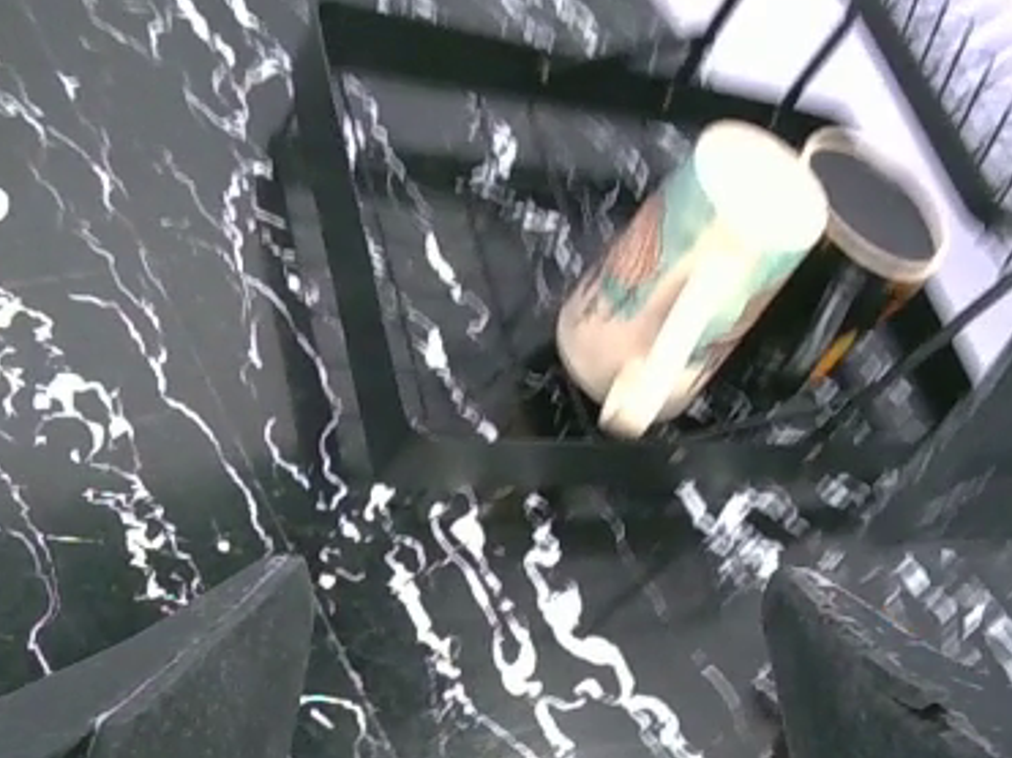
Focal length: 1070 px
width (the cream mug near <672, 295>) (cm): 7.9
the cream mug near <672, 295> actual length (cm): 16.3
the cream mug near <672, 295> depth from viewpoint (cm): 52.6
